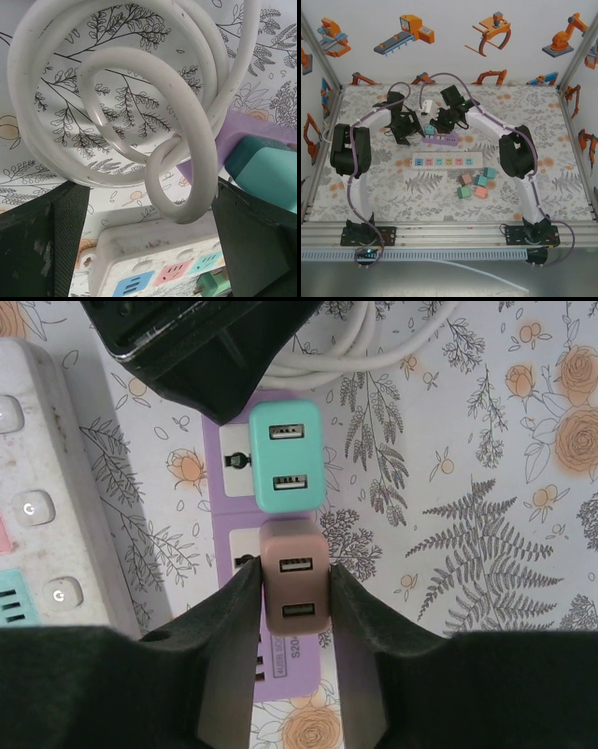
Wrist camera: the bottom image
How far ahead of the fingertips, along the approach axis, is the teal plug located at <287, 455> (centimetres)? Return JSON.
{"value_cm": 2.1}
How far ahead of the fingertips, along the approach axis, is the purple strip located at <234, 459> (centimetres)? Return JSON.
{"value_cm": 5.2}
